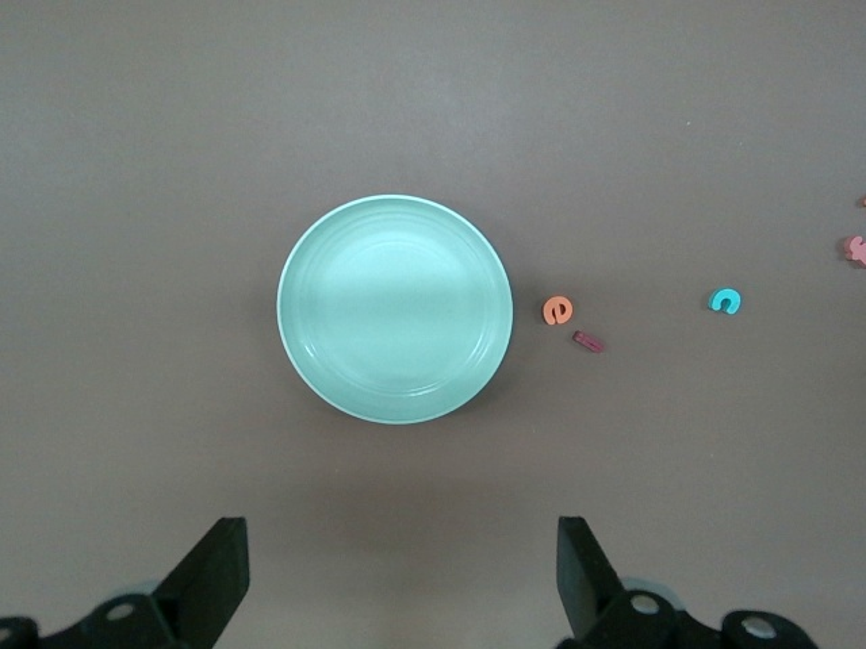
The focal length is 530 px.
Q1. How much should the end effector move right or left, up or down, and forward or back to get to the green plate at pixel column 394, row 308? A rough figure will do.
A1. 3 cm to the left, 5 cm up, 30 cm forward

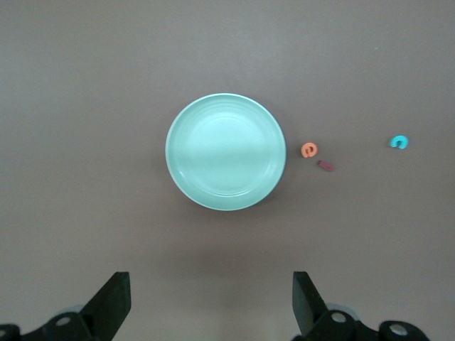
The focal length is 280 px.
Q2. How much should the end effector move right or left, up or down, and forward or back to get to the green plate at pixel column 226, row 152? A rough figure will do.
A2. 0 cm to the right, 7 cm up, 32 cm forward

